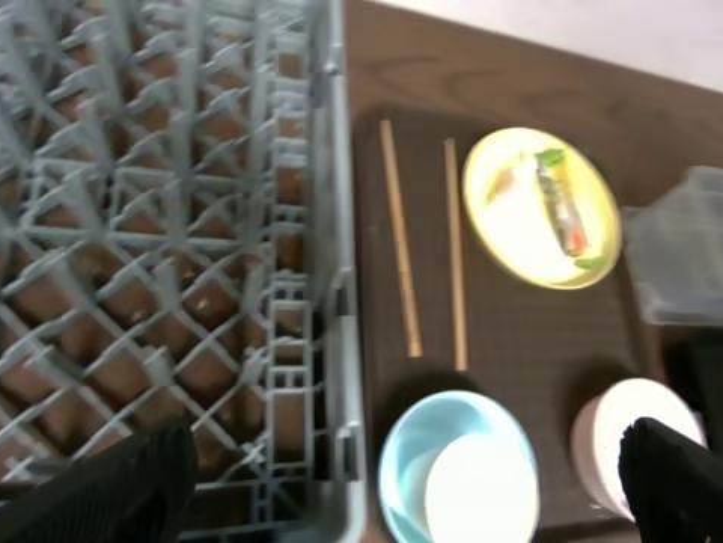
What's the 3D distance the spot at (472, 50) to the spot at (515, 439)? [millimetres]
447 mm
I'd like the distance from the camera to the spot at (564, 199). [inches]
20.0 in
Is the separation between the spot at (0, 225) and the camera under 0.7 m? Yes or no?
yes
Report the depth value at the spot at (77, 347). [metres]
0.341 m
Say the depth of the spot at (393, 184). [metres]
0.463 m
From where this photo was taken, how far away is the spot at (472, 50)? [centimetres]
57.4 cm
